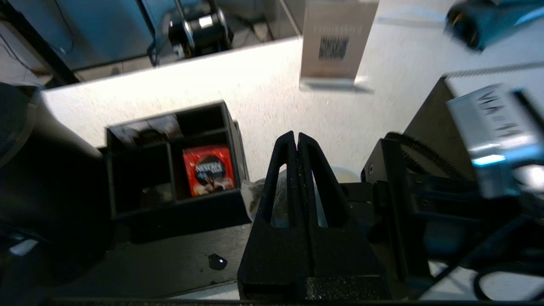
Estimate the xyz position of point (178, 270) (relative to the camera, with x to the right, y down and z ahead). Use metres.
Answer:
(-0.128, 0.154, 0.370)

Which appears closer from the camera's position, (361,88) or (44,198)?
(44,198)

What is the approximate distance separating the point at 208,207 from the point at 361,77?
35.7cm

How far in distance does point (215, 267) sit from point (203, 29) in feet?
3.67

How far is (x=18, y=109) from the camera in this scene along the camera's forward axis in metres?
0.27

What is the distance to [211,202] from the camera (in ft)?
1.16

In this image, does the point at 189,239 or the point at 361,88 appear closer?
the point at 189,239

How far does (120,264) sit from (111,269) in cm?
1.3

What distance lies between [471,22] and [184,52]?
129.0cm

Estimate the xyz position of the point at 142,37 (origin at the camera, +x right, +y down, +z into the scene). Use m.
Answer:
(-0.764, -0.687, 1.586)

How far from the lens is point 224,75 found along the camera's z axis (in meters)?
0.53

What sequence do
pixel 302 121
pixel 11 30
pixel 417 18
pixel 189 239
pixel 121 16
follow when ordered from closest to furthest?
pixel 189 239 → pixel 302 121 → pixel 417 18 → pixel 11 30 → pixel 121 16

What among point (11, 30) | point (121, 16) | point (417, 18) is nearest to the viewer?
point (417, 18)

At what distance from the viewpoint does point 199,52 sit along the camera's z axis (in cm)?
135.5

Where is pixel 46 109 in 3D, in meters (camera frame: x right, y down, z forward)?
(-0.246, -0.051, 0.294)

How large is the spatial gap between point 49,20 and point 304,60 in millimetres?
1557

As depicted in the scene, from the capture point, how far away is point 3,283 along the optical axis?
0.37 m

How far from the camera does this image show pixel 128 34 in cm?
154.1

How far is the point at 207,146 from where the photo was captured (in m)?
0.38

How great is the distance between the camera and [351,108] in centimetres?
47.8

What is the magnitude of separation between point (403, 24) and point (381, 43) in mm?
79

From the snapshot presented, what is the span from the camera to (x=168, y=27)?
4.825ft

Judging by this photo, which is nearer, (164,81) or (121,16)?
(164,81)
